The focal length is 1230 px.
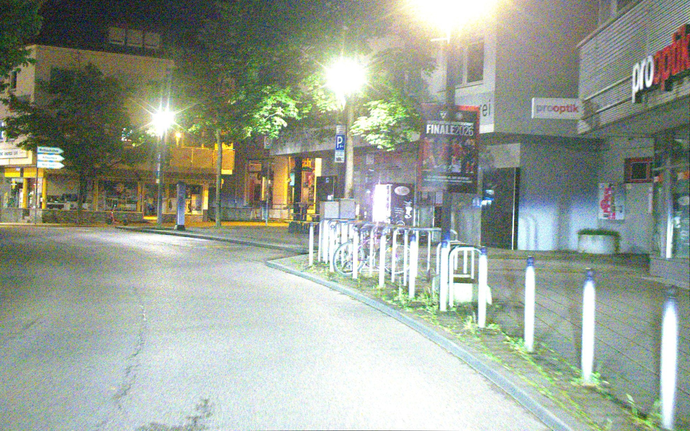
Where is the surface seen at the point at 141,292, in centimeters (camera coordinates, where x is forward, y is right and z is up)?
(1965, -321, -129)

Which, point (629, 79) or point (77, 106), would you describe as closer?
point (629, 79)

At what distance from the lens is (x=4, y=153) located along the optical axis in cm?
7142

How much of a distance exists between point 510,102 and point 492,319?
2120 centimetres

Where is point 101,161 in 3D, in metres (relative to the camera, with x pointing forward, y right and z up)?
(65.83, -12.87, 2.62)

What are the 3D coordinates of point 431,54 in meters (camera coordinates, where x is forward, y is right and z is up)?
(33.98, 2.44, 4.29)

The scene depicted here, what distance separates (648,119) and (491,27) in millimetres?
14411

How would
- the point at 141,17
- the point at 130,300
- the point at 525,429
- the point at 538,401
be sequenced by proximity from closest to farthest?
the point at 525,429
the point at 538,401
the point at 130,300
the point at 141,17

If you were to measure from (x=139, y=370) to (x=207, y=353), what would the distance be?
1414 mm

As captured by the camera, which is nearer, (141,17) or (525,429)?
(525,429)

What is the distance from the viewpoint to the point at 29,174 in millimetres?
71518

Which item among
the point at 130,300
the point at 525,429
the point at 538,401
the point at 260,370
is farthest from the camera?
the point at 130,300

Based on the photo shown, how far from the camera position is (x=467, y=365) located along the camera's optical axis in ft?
38.2

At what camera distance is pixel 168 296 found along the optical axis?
18781 millimetres

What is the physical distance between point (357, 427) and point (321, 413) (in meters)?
0.57

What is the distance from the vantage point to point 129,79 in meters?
69.8

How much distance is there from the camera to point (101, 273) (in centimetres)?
2393

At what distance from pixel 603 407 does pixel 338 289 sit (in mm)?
12028

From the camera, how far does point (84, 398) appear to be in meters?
9.57

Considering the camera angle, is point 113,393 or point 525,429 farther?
point 113,393

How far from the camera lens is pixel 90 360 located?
11.6 meters

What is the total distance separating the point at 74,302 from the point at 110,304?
0.57 m

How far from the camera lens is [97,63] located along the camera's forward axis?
68.5m
